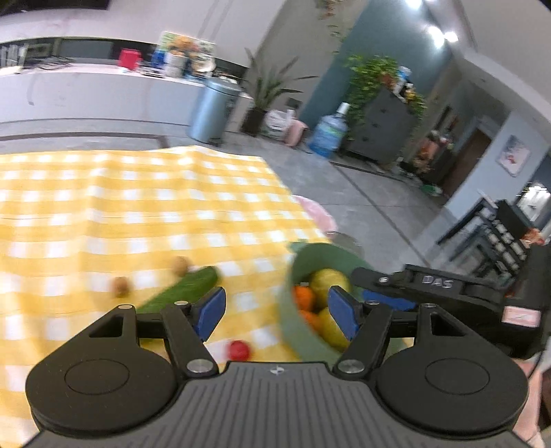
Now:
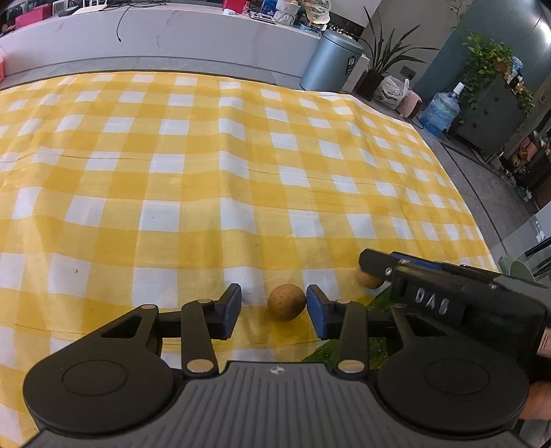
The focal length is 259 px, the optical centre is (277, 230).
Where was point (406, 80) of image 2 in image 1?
[290, 111]
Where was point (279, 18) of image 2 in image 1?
[167, 71]
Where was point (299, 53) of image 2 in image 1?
[185, 103]
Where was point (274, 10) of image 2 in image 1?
[163, 64]
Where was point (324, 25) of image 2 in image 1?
[208, 72]
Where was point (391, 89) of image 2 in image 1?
[275, 122]
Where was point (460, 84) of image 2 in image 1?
[345, 104]
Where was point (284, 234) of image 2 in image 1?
[123, 253]
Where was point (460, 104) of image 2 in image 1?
[347, 123]
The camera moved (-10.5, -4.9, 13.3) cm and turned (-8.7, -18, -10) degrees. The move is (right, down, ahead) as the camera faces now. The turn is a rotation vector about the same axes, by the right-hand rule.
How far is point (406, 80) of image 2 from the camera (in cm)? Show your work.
In image 1: (290, 111)
Lens distortion: too large to triangulate
Depth by eye ≈ 157.1 cm
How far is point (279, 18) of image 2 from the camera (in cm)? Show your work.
In image 1: (167, 71)
Lens distortion: too large to triangulate
Depth by eye ≈ 114.1 cm
